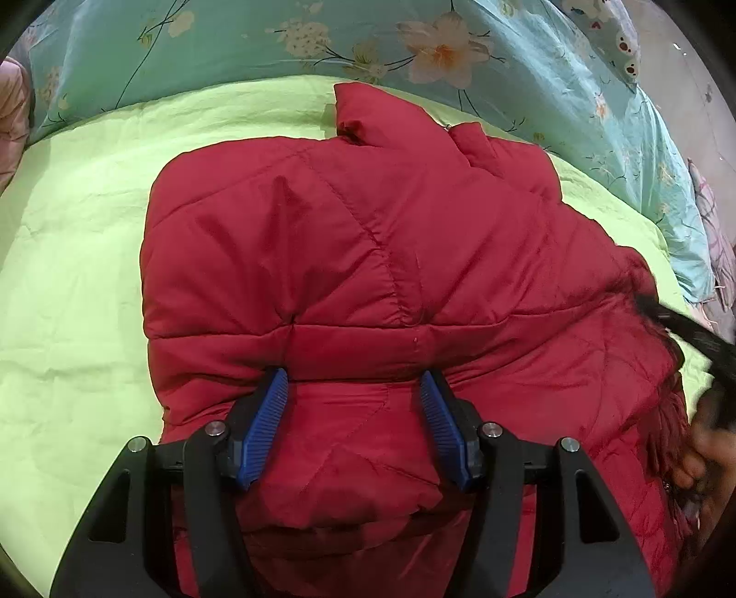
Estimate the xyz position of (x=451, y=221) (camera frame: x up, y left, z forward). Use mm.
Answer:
(36, -43, 117)

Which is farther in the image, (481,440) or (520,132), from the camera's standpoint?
(520,132)

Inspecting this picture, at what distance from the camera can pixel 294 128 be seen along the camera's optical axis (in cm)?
25.1

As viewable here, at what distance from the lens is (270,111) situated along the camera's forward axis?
246 mm

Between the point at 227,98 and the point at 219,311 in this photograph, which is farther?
the point at 227,98

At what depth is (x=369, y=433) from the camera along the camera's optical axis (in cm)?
10.0

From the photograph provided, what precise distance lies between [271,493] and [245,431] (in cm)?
2.7

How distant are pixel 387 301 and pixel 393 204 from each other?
41 millimetres

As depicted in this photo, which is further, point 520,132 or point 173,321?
point 520,132

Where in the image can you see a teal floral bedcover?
(276, 51)

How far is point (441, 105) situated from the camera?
29.1cm

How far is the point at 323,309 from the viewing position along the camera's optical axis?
4.15 inches

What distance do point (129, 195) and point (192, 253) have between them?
6.67 inches

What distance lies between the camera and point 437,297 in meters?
0.107

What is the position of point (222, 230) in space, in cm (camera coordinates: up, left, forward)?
(2.7, 5.0, 9.6)

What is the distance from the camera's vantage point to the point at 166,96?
0.225 meters

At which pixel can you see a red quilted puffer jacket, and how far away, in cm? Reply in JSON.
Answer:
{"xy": [368, 239], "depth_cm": 10.6}

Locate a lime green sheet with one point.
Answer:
(69, 285)

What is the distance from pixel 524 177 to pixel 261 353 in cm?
26.7

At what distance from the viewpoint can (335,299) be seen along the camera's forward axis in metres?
0.105
